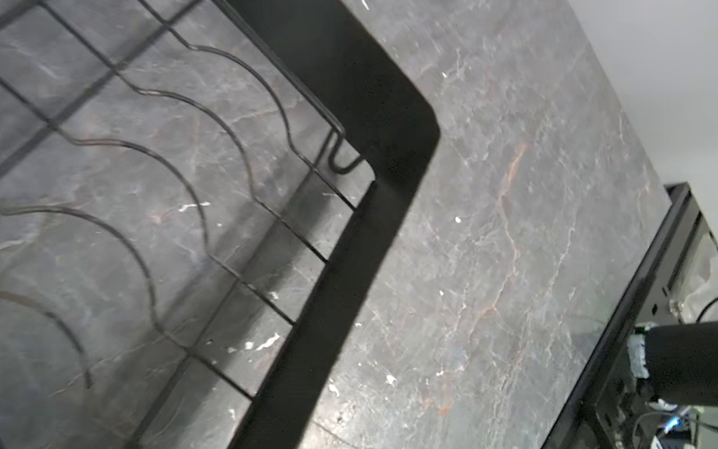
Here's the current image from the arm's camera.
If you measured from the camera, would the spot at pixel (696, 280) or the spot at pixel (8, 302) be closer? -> The spot at pixel (8, 302)
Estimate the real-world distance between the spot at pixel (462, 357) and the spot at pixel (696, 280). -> 39 cm
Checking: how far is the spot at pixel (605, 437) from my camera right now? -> 30 cm
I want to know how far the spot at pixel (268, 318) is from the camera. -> 18 cm
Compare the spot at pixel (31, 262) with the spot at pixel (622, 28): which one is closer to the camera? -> The spot at pixel (31, 262)
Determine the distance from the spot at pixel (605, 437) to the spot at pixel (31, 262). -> 38 cm
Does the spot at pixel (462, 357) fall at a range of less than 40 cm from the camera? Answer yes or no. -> Yes
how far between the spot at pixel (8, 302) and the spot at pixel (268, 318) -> 11 cm
